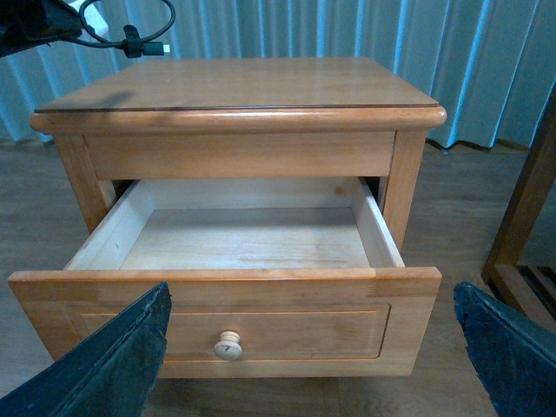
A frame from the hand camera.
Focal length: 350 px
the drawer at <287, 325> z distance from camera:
318 mm
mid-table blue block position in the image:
No mid-table blue block in this image
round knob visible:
1
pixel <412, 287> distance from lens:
292 mm
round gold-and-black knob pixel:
Can't see any round gold-and-black knob
